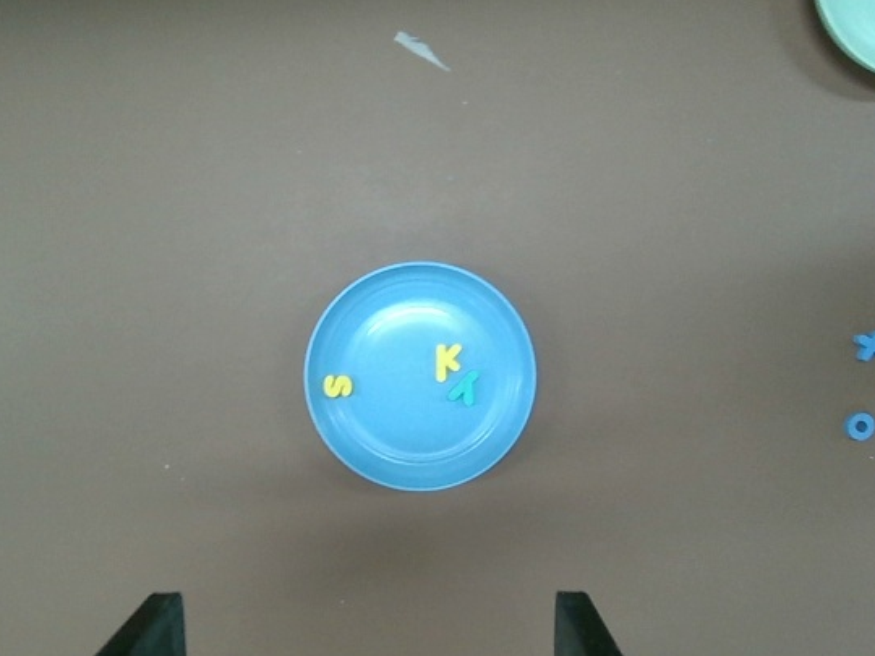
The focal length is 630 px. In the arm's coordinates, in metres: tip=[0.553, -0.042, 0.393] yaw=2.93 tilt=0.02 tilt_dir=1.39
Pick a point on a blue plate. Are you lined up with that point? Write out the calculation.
Blue plate: pixel (418, 410)
Spot straight below the gripper: (400, 388)
Error right in the picture ≈ 0.015 m
Error up in the picture ≈ -0.019 m
Picture right, in the arm's axes = (cos(yaw), sin(yaw)) = (cos(2.93), sin(2.93)) = (-0.978, 0.210)
Picture up, in the arm's axes = (-sin(yaw), cos(yaw)) = (-0.210, -0.978)
Move = error right × picture right + error up × picture up = 0.015 × (-0.978, 0.210) + (-0.019) × (-0.210, -0.978) = (-0.011, 0.022) m
Goal = tip + move = (0.553, -0.042) + (-0.011, 0.022) = (0.542, -0.020) m
Length of the move = √((-0.011)² + 0.022²) = 0.025 m
Lined up (within 0.02 m)? 0.025 ≥ 0.02, so no
